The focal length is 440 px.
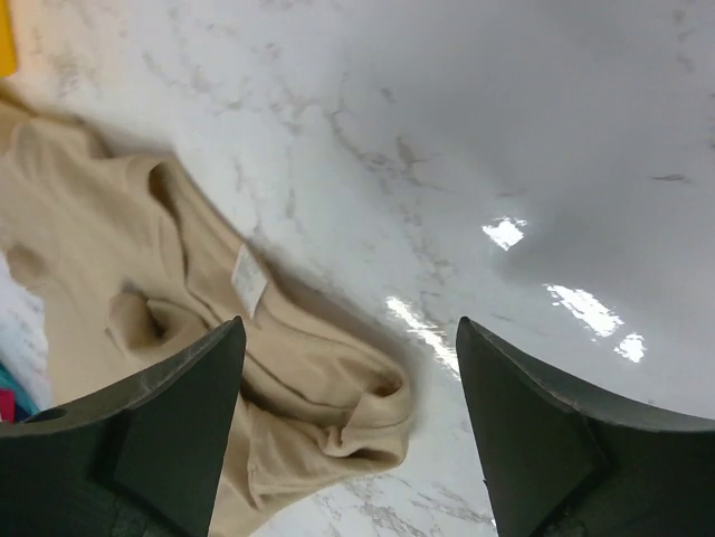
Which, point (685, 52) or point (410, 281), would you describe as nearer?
point (685, 52)

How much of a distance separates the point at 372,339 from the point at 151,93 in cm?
17.1

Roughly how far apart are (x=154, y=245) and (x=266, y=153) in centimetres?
11.2

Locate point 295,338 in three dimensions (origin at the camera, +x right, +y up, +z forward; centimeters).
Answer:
(-3.1, -3.5, 22.6)

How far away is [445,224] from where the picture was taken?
0.550 feet

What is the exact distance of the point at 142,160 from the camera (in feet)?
0.781

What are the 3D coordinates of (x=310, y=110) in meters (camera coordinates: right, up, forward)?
(-0.019, 0.065, 0.178)

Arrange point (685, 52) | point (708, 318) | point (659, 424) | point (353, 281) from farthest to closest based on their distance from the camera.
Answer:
point (353, 281) > point (708, 318) > point (685, 52) > point (659, 424)

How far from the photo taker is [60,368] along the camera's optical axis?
0.517 m

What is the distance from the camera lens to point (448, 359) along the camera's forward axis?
7.69 inches

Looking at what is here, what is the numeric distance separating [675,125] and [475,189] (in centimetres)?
5.9

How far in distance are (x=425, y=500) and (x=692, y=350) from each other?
0.168m

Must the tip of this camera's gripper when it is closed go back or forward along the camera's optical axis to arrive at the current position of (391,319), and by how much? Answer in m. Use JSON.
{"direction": "forward", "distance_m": 0.054}

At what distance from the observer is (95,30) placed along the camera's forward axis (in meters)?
0.229

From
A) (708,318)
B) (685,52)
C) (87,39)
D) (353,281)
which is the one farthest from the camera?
(87,39)

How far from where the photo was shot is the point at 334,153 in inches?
7.12

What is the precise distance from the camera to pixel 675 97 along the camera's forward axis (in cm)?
11.5

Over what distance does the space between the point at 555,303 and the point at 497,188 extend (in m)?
0.047

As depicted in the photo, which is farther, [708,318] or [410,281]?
[410,281]

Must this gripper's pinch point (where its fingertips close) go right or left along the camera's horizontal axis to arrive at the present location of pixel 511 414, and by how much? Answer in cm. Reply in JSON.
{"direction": "right", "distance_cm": 3.7}

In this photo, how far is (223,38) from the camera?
0.186 m

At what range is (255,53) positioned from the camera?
18.1 cm

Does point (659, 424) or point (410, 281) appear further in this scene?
point (410, 281)

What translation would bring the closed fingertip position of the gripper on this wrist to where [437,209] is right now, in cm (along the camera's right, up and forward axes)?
(3.3, 4.4, 1.7)

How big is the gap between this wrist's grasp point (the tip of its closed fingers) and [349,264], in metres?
0.059

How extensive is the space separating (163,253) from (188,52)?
4.68 inches

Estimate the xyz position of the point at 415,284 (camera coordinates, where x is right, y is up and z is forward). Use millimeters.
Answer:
(25, -6, 188)
